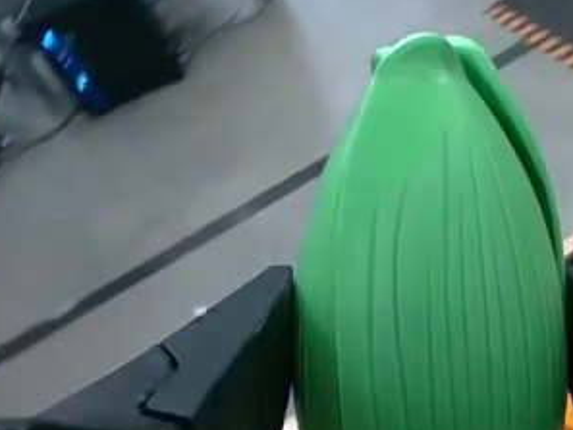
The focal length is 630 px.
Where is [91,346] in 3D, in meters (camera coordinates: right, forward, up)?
(-0.581, 2.021, -0.396)

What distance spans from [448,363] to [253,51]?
287.3 cm

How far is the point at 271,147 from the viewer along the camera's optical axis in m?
2.336

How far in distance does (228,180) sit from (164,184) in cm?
27.6

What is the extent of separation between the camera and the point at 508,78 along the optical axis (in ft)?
6.604

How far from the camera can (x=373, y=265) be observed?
3.30 inches

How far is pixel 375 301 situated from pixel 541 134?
1.882 meters

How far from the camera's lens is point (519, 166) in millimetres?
89

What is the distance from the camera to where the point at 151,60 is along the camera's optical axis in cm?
287.6

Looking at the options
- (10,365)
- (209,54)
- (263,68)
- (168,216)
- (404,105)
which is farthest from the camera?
(209,54)

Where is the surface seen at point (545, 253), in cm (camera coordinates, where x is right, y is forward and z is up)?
(3.7, 8.6, -0.6)

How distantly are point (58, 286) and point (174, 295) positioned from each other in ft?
1.644

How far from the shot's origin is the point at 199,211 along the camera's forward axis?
2249 millimetres

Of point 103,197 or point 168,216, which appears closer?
point 168,216

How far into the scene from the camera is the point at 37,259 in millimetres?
2429

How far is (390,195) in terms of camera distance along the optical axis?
0.085 meters

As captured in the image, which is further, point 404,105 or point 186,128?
point 186,128

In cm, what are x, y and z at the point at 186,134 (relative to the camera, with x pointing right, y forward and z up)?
(-39.5, 261.0, 33.1)

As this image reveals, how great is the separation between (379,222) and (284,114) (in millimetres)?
2379

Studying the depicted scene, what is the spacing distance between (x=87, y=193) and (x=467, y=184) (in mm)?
2627

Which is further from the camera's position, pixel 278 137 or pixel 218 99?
pixel 218 99

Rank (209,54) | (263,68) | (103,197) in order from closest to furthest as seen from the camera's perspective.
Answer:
(103,197)
(263,68)
(209,54)

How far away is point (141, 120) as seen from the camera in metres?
2.813
